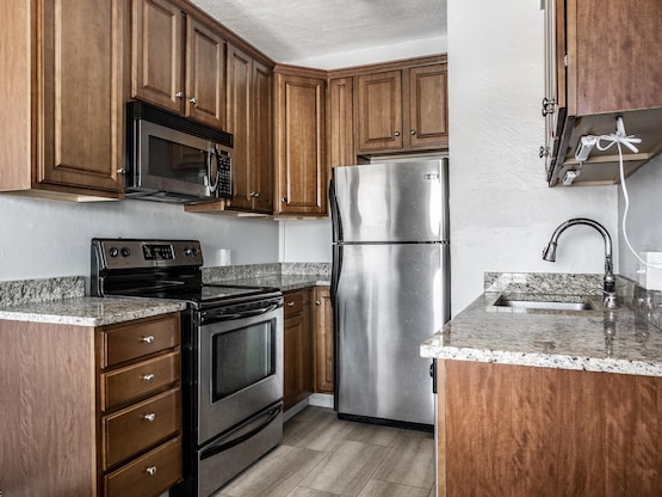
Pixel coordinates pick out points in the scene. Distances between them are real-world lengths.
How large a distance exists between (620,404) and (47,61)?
6.87ft

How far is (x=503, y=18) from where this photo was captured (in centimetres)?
226

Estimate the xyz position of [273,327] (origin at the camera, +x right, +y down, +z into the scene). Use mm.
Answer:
(-313, 436, 2643)

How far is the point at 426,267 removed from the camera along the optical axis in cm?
279

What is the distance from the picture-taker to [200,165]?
2.56 metres

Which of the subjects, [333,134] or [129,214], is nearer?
[129,214]

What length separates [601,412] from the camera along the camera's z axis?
3.15 ft

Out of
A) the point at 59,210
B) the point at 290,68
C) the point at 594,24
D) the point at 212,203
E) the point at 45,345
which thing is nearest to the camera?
the point at 594,24

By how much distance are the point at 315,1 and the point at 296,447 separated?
8.39ft

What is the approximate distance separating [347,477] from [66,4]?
2.37 meters

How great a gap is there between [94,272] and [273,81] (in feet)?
5.94

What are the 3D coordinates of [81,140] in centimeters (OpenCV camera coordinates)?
(-99, -43, 194)

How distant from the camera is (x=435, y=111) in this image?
10.3 feet

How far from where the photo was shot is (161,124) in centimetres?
226

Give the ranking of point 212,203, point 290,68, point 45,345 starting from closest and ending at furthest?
point 45,345 → point 212,203 → point 290,68

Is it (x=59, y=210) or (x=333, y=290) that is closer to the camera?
(x=59, y=210)

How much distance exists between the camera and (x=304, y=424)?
3.05 m

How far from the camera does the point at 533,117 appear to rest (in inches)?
86.9

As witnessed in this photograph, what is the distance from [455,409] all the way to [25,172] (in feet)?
5.47

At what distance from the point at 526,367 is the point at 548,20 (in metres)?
1.00

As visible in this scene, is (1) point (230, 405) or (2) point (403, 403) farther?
(2) point (403, 403)

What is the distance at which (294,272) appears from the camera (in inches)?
151

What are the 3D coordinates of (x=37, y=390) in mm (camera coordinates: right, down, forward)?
(-1065, 514, 1773)
